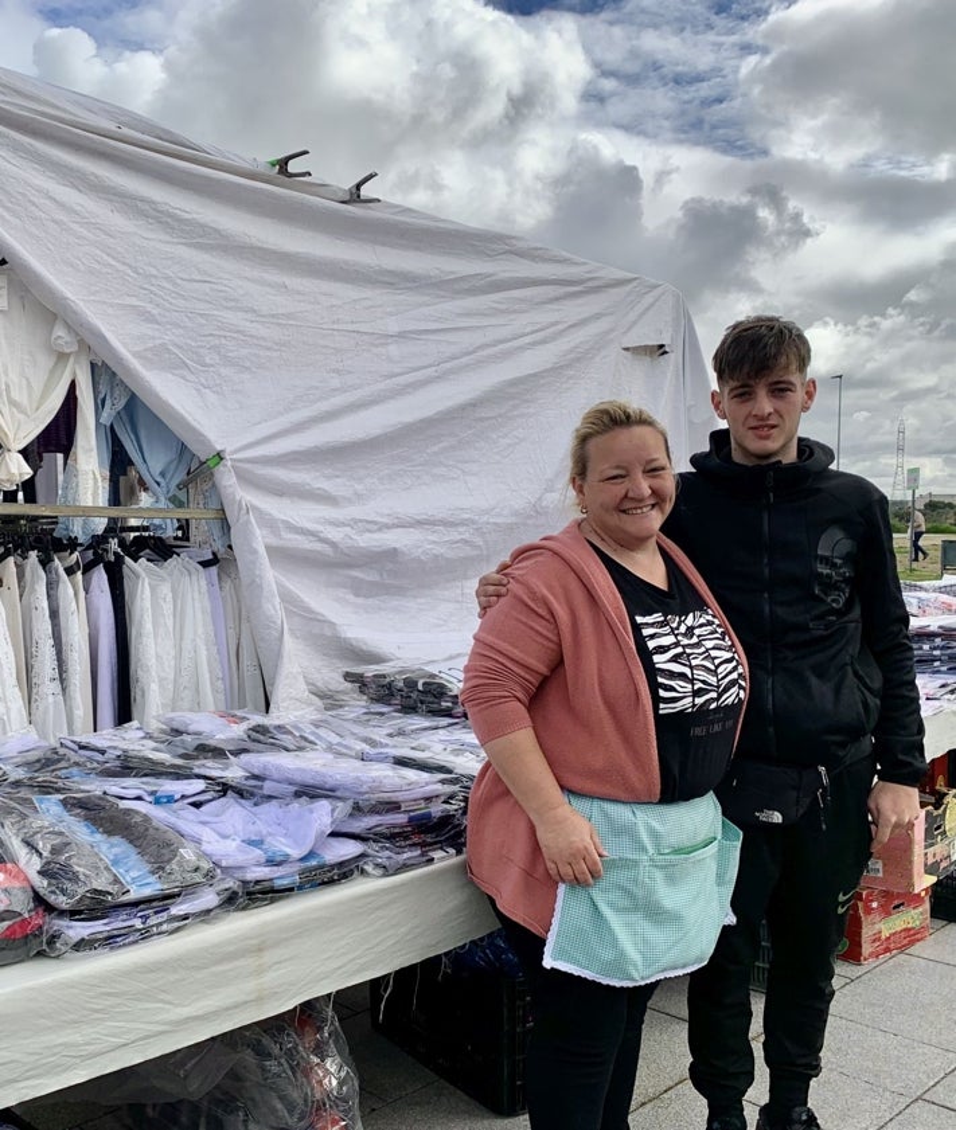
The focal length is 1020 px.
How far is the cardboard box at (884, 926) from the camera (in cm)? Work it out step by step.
Opposite edges: (845, 927), (930, 927)
Actual span ≈ 27.4 cm
Span in the image = 930 - 845 = 85 px
Depth = focal length * actual span / span in the image = 1020 * 27.4 / 85 = 328.8 cm
